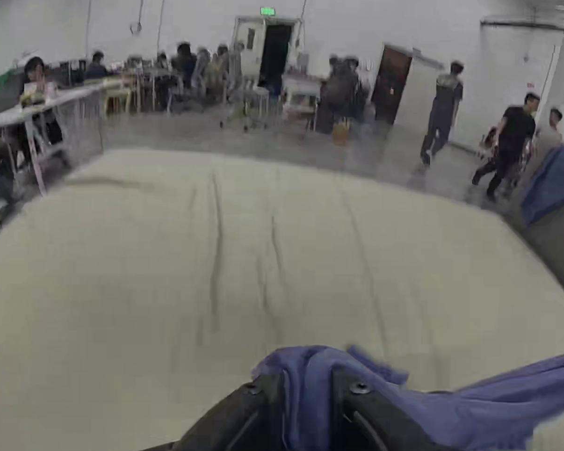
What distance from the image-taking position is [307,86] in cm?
296.4

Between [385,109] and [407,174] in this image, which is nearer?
[407,174]

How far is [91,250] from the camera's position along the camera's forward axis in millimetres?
513

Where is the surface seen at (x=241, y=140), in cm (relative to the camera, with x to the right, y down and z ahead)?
(-49.0, -101.6, 305.9)

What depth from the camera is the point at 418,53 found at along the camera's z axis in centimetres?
515.8

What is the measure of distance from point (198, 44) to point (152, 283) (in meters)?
7.028

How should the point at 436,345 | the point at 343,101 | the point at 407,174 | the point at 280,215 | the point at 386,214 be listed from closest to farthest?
the point at 436,345 < the point at 280,215 < the point at 386,214 < the point at 407,174 < the point at 343,101

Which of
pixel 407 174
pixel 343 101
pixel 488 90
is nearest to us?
pixel 407 174

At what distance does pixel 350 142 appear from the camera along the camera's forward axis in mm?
3821

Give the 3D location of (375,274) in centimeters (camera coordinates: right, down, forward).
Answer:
(21.3, 11.0, 57.1)

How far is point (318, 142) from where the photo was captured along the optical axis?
346.3 centimetres

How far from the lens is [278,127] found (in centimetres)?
379.6

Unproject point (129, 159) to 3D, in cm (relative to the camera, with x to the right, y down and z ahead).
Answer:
(-61.4, -27.9, 95.7)

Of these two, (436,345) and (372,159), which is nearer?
(436,345)

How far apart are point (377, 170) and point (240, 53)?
7.800 ft

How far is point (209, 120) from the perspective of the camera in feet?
12.269

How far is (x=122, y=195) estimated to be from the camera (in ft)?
2.359

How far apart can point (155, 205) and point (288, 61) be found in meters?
6.328

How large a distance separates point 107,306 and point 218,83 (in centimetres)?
459.9

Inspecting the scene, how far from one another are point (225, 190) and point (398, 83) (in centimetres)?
671.6

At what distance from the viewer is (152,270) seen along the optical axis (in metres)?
0.494

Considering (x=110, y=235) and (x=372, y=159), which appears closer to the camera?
(x=110, y=235)

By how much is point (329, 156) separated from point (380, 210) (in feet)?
7.567
